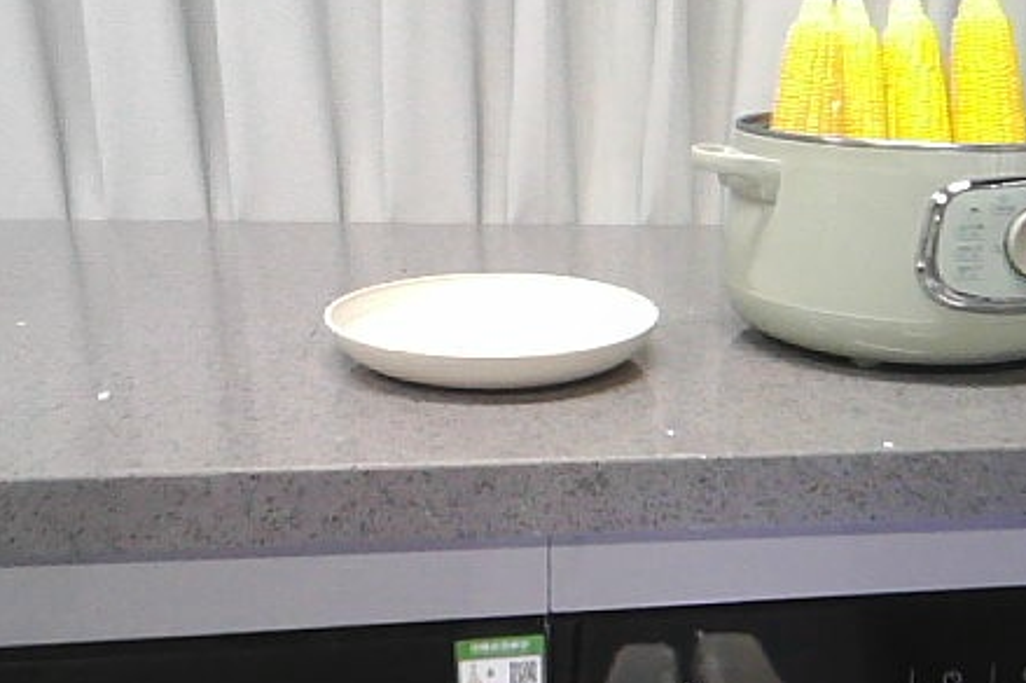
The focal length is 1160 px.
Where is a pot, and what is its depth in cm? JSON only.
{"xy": [875, 251], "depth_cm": 65.4}
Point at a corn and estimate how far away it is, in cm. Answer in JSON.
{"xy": [989, 106], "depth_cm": 76.9}
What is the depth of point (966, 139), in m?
0.777
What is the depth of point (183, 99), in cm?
107.6
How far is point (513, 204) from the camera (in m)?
1.142
